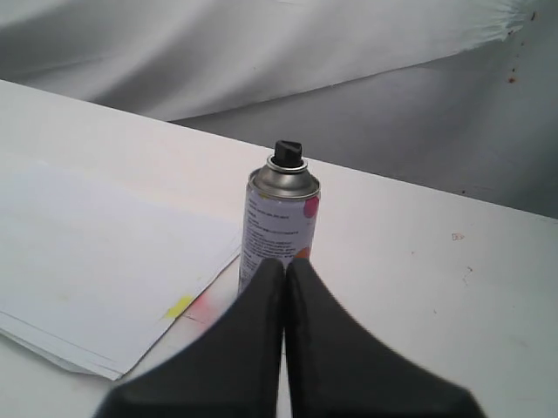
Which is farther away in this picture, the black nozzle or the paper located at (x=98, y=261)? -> the paper
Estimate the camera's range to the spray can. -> roughly 12.6 in
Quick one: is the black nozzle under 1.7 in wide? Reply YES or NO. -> YES
